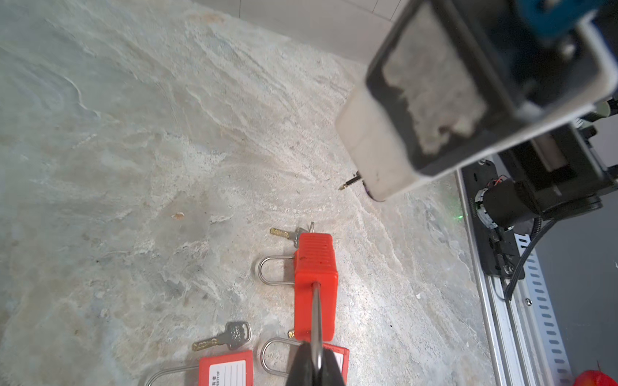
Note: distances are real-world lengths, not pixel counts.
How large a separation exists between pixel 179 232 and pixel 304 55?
34.7 centimetres

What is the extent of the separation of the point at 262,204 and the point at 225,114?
0.133 m

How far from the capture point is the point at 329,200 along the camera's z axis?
13.09 inches

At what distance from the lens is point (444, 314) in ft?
1.011

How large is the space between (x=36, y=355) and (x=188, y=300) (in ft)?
0.379

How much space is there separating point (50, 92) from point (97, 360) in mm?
280

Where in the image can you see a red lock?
[314, 264]

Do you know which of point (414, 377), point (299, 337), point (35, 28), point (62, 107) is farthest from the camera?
point (35, 28)

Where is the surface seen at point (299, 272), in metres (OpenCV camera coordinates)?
(-0.004, 0.035, 0.112)

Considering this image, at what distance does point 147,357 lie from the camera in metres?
0.207

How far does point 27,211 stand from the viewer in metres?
0.231

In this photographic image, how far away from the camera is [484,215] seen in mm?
388

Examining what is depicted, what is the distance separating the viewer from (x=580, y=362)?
332mm

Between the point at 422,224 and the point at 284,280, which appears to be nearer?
the point at 284,280

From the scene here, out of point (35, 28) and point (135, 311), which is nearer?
point (135, 311)

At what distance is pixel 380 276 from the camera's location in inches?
12.05

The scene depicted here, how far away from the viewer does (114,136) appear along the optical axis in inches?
11.28

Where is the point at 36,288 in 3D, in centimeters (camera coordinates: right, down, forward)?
(-23.7, 7.7, 20.7)
